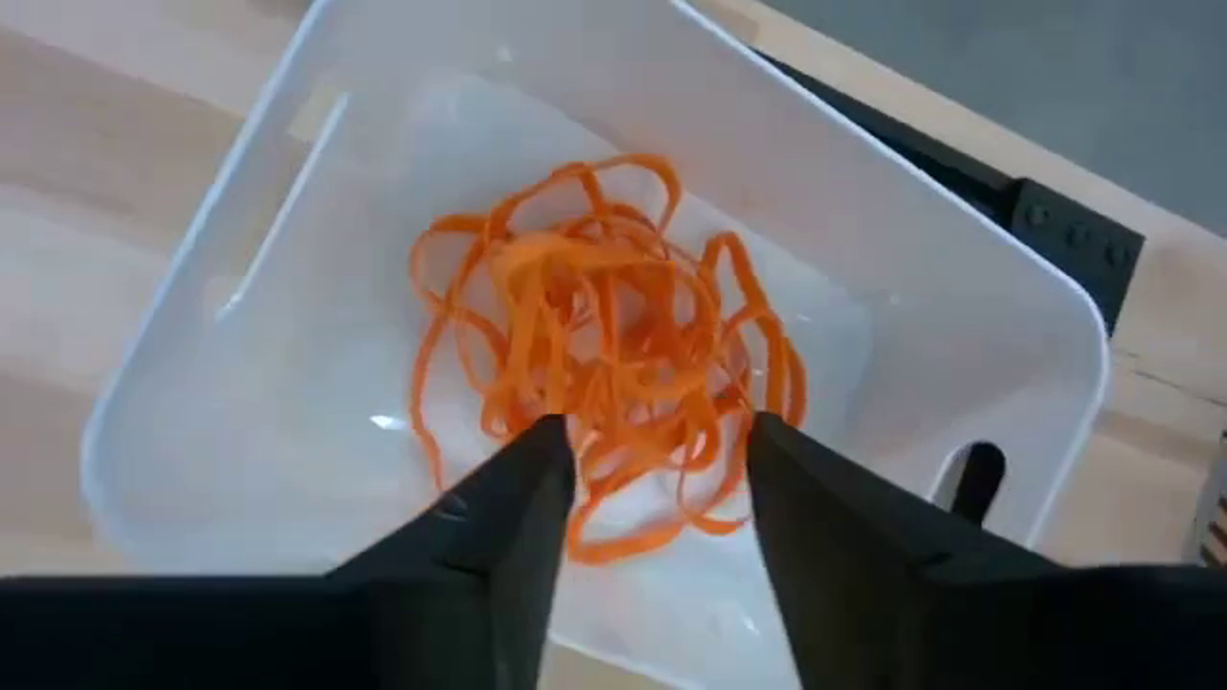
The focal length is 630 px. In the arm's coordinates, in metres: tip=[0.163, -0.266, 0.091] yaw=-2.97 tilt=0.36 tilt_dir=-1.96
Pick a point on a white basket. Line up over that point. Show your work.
White basket: at (254, 472)
Spot straight below the gripper: (591, 387)
Offset right in the picture ≈ -0.100 m
Offset up in the picture ≈ -0.026 m
Picture right, in the arm's axes = (cos(yaw), sin(yaw)) = (cos(-2.97), sin(-2.97)) = (-0.985, -0.171)
Picture up, in the arm's axes = (-sin(yaw), cos(yaw)) = (0.171, -0.985)
Move = offset right × picture right + offset up × picture up = -0.100 × (-0.985, -0.171) + (-0.026) × (0.171, -0.985) = (0.094, 0.043) m
Target = tip + move = (0.163, -0.266) + (0.094, 0.043) = (0.257, -0.223) m
Length of the move = √(0.094² + 0.043²) = 0.103 m
Lined up before the move (within 0.02 m)? 0.103 ≥ 0.02, so no
